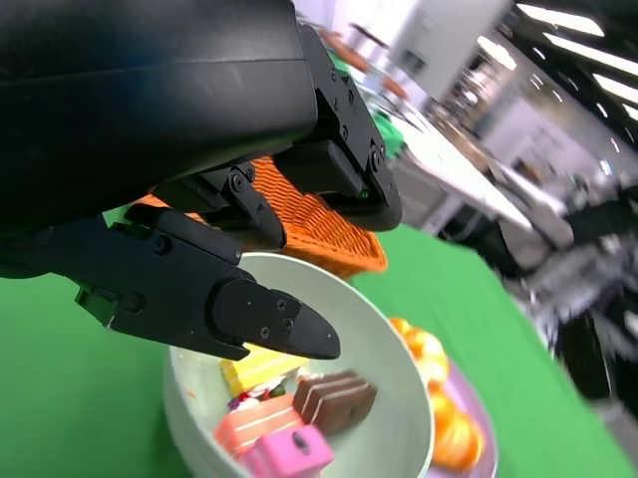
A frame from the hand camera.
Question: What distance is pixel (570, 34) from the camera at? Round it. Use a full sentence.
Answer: Seen from the camera, pixel (570, 34) lies at a depth of 17 feet.

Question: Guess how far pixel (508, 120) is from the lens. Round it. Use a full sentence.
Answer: The camera sees pixel (508, 120) at a depth of 19 feet.

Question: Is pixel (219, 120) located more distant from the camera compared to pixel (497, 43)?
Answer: No.

